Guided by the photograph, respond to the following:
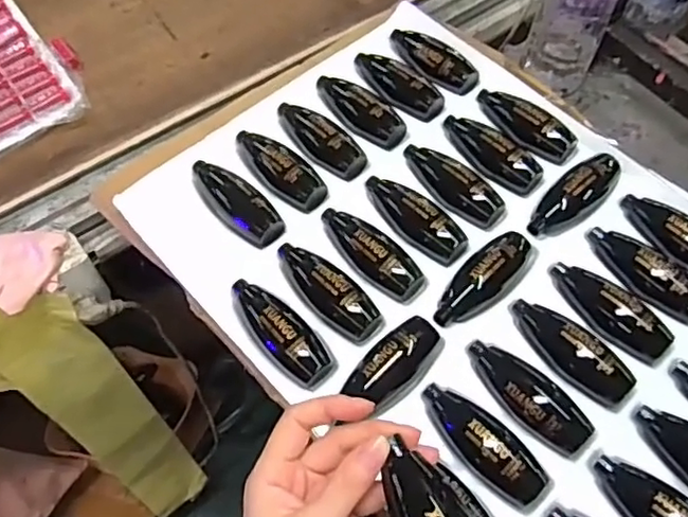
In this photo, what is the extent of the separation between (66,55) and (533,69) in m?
0.515

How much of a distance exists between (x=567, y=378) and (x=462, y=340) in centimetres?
8.3

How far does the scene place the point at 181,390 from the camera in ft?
3.984

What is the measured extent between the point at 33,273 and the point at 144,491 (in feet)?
1.972

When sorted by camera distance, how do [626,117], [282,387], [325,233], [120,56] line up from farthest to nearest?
1. [120,56]
2. [626,117]
3. [325,233]
4. [282,387]

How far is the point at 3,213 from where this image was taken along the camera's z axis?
0.628 m

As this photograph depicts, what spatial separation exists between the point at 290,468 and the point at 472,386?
196 mm

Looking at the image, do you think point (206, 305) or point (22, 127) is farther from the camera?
point (22, 127)

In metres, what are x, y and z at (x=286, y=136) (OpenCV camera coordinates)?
(-0.054, -0.114, 0.599)

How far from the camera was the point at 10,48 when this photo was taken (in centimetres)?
72.2

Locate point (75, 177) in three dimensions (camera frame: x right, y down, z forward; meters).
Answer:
(-0.273, -0.082, 0.653)

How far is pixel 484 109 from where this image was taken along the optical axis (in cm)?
62.2

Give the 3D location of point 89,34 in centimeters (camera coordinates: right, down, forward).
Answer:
(-30.2, -26.5, 76.0)

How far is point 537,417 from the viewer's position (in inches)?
17.77

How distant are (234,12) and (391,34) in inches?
9.31

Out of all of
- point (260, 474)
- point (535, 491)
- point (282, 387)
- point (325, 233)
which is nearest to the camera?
point (260, 474)

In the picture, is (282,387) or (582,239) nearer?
(282,387)

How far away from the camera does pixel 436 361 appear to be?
492mm

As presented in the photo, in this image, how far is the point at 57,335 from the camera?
64.8cm

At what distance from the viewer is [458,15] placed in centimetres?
78.9

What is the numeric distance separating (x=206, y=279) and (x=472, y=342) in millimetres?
218

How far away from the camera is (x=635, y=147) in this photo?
2.079 feet

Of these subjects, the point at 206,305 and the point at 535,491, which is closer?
the point at 535,491
